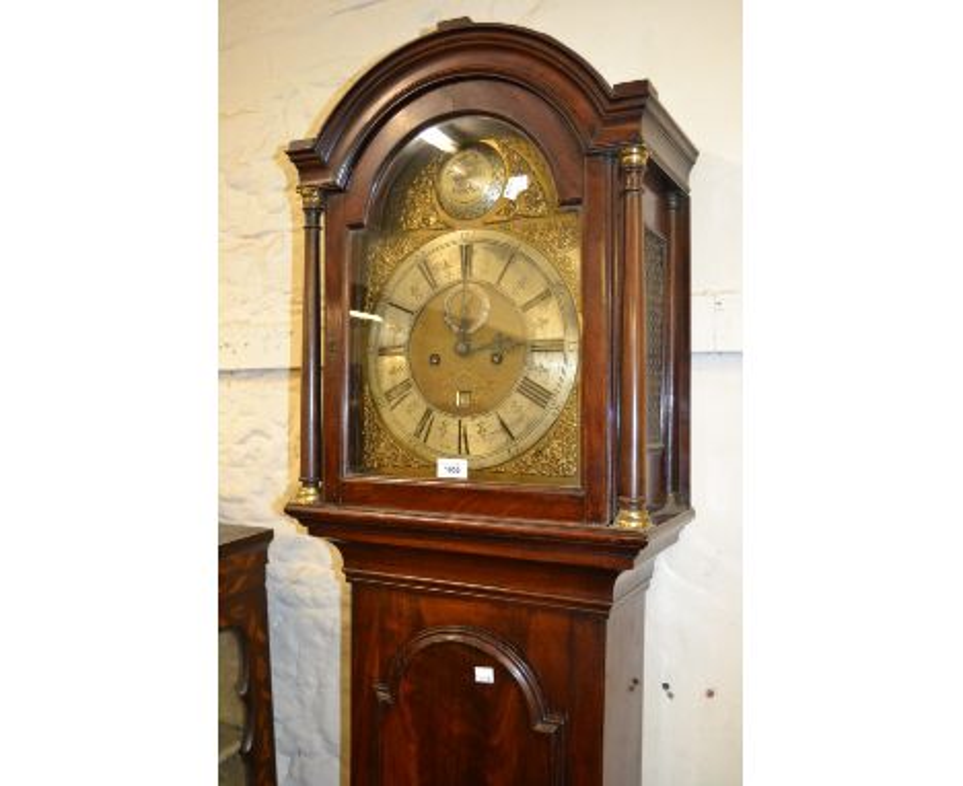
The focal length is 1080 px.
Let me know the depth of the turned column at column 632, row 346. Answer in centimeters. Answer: 135.2 centimeters
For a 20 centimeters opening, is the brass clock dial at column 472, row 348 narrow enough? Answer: no
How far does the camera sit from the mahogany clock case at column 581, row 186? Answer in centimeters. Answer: 137.3 centimeters
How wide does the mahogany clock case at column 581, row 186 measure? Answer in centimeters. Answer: 47.8 centimeters
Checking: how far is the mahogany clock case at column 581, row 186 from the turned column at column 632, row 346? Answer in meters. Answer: 0.215 meters
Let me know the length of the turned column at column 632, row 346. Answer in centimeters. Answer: 47.8 centimeters
